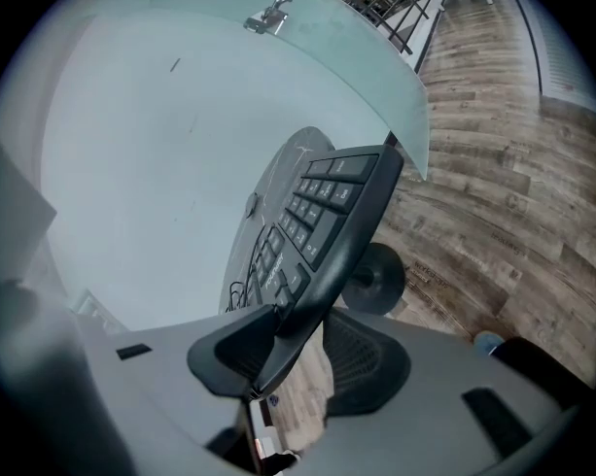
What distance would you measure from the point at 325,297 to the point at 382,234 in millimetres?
912

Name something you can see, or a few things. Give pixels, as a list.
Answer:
- glass wall (371, 76)
- keyboard (324, 221)

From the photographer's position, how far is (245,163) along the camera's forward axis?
2.258 ft

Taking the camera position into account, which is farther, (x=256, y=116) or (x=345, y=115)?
(x=345, y=115)

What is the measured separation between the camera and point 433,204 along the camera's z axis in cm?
59.0

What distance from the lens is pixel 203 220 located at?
752 mm

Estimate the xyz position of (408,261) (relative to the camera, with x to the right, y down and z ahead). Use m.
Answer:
(0.571, 0.125, 0.651)

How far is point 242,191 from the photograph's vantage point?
75.1 centimetres

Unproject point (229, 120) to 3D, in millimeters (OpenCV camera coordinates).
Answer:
(-334, -573, 565)

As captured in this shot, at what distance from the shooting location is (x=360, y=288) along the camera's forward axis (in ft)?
2.62

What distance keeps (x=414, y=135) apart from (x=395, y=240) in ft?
1.94

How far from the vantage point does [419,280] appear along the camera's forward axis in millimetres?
576

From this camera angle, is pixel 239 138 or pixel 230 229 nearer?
pixel 239 138

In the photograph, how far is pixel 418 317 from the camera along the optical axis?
0.52 meters

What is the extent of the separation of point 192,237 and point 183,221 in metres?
0.12

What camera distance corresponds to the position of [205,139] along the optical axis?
570mm

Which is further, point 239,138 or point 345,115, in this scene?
point 345,115

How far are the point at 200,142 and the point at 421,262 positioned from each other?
4.058 ft
